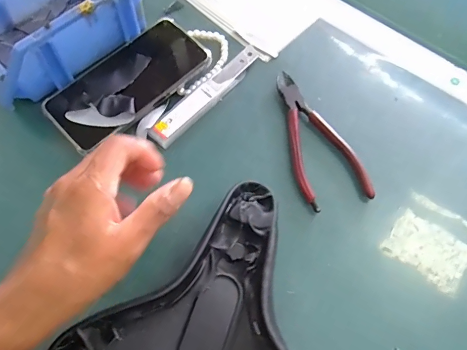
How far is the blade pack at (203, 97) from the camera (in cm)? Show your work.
Opposite edges: (154, 141), (256, 50)
True size across the view ≈ 14.1 cm
Size in pixels = √((256 − 154)² + (141 − 50)²) = 137 px
Focal length ≈ 380 px
Depth = focal length × true size / size in pixels = 380 × 14.1 / 137 = 39.1 cm
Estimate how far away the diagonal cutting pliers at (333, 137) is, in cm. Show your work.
Opposite edges: (281, 71), (372, 199)
True size across the view ≈ 15.8 cm
Size in pixels = √((372 − 281)² + (199 − 71)²) = 157 px
Depth = focal length × true size / size in pixels = 380 × 15.8 / 157 = 38.2 cm
